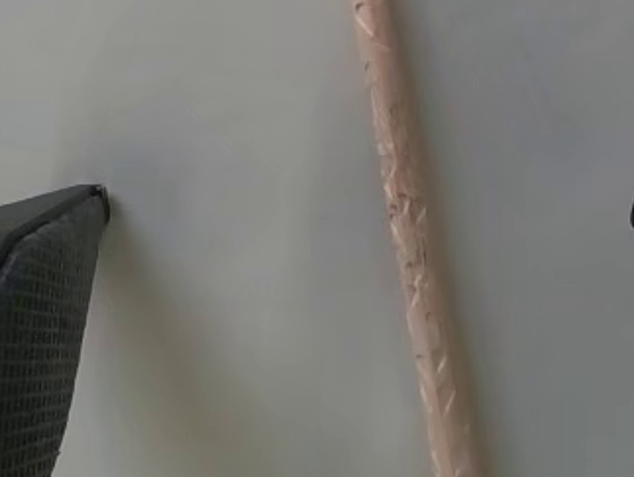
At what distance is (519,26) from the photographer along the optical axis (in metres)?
0.110

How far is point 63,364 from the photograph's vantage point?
0.086 m

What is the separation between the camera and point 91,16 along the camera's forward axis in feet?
0.337

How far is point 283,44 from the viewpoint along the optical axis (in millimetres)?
106

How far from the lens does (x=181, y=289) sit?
4.22 inches

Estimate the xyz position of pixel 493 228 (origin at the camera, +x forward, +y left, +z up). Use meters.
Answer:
(0.111, -0.025, 0.001)

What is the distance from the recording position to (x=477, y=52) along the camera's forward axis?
0.109 metres

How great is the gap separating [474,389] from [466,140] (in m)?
0.035

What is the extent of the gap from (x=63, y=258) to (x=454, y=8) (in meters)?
0.063

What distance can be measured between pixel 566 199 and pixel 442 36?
0.029 meters

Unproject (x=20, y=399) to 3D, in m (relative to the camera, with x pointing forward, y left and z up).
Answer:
(0.073, 0.028, -0.015)

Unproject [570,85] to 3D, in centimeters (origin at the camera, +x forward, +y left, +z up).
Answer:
(11.2, -3.7, 2.2)

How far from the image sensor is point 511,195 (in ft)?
0.364

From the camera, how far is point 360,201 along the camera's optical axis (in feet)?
0.356

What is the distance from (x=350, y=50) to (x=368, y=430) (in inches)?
2.08

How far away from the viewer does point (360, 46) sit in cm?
10.7
